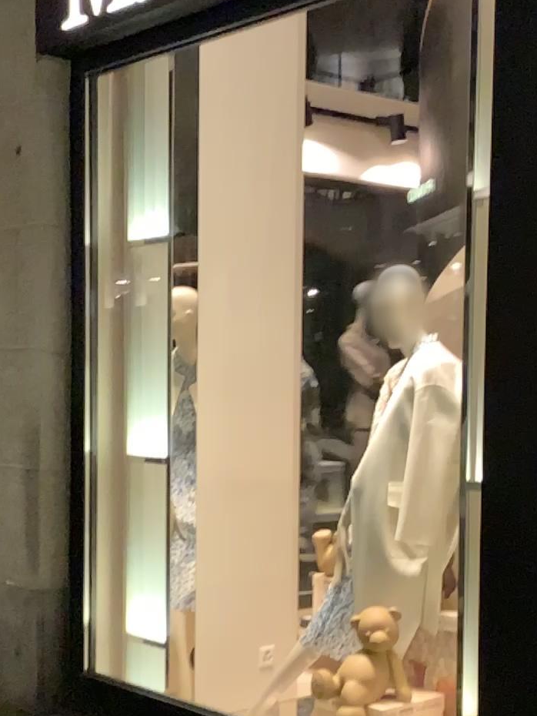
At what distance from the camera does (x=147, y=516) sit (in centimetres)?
479

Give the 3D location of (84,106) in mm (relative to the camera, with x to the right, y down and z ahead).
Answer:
(-685, -929, 4642)

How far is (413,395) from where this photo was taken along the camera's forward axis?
4.10 meters

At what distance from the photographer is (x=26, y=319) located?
4470 mm

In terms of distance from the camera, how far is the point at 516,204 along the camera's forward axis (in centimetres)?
292

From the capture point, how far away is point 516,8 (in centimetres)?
293

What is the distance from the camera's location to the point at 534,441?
2.89 metres

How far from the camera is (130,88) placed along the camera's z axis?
15.4 ft

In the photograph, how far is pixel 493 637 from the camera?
9.48 feet

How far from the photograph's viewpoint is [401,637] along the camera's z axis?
408 cm
